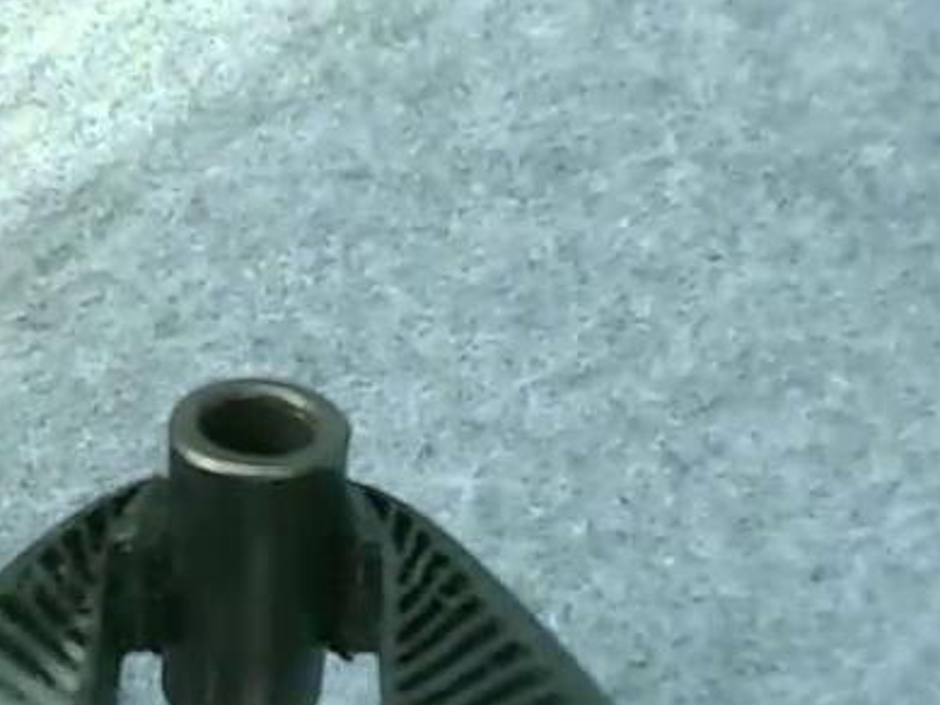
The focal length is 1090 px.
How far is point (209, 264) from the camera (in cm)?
18.2
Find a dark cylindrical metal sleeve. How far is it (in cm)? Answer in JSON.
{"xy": [257, 508], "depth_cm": 11.0}
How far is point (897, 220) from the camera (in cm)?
16.9
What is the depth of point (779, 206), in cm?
17.2
